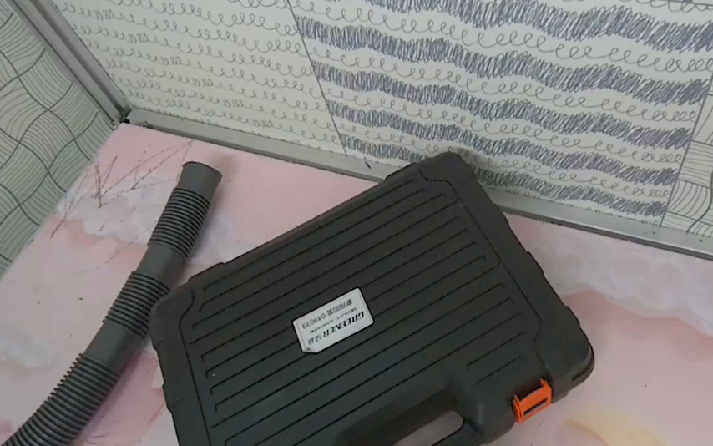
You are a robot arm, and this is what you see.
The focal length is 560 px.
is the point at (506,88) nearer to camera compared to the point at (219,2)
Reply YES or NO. YES
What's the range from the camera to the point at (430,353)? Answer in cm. 50.0 centimetres
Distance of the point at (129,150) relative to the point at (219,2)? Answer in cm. 29.8 centimetres
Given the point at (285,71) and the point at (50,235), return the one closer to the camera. The point at (285,71)
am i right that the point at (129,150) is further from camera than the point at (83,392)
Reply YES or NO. YES
